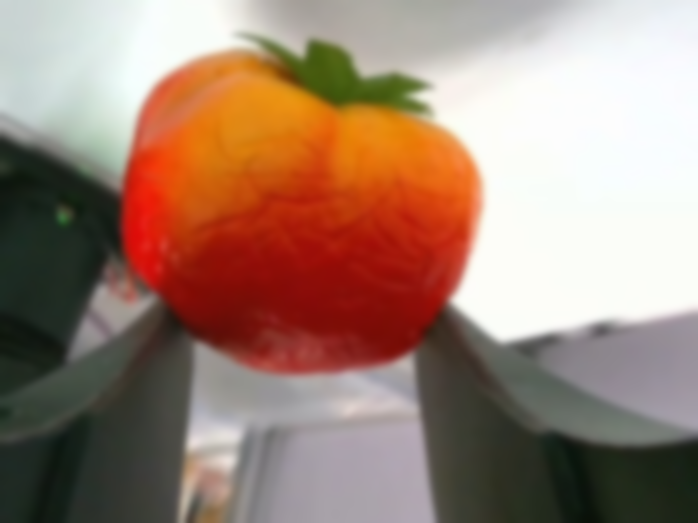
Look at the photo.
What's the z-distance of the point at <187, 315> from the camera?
~0.113 m.
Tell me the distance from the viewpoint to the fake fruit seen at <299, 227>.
~0.102 m.
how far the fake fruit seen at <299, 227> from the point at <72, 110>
~0.169 m.
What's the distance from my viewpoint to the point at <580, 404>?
~0.081 m.
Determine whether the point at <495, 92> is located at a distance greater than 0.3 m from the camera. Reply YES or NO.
NO.
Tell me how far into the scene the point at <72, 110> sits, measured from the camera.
~0.227 m.
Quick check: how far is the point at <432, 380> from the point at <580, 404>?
~0.045 m.
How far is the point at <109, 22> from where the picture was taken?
~0.184 m.
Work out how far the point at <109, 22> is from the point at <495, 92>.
~0.125 m.
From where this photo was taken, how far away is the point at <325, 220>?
~0.102 m.
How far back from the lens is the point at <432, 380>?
~0.124 m.
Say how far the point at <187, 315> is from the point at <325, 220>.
~0.034 m.
